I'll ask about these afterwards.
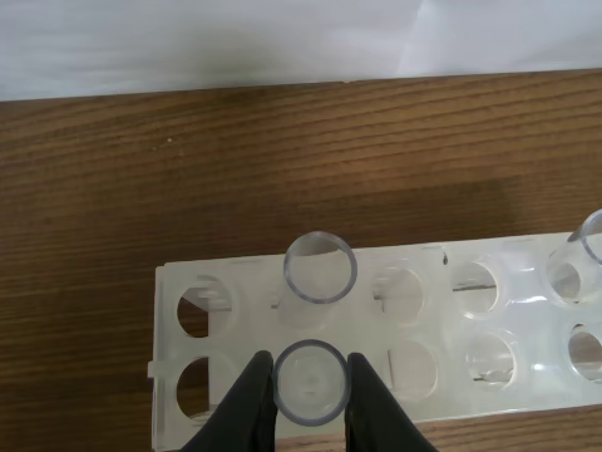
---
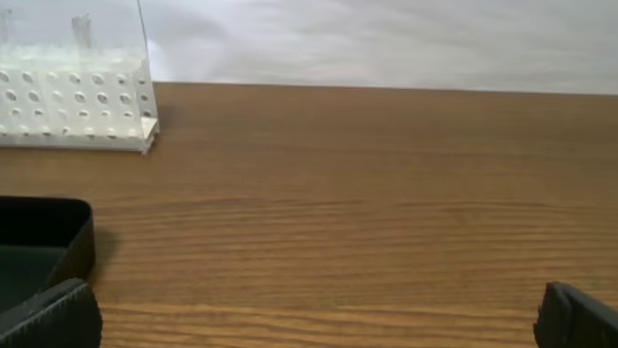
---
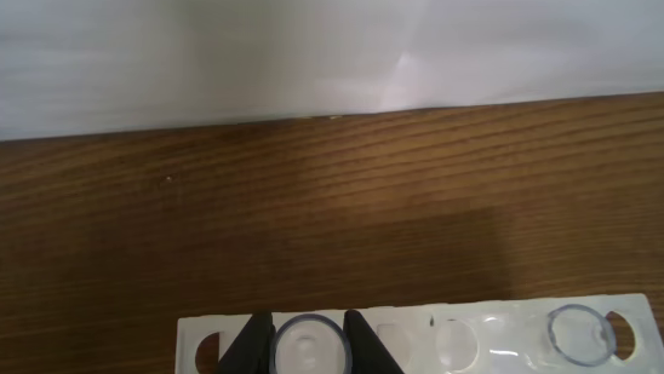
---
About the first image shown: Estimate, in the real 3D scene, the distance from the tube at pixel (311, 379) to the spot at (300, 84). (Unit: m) 0.224
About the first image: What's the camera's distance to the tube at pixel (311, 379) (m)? 0.082
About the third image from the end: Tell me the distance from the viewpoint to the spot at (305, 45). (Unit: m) 0.240
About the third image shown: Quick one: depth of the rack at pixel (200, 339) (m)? 0.144
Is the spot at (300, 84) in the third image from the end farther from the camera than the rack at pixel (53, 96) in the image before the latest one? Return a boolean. false
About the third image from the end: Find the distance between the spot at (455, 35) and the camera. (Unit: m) 0.243
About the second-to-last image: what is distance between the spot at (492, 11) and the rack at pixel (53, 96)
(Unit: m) 0.516
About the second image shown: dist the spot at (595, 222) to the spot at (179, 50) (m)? 0.517
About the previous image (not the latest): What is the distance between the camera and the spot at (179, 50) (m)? 0.604
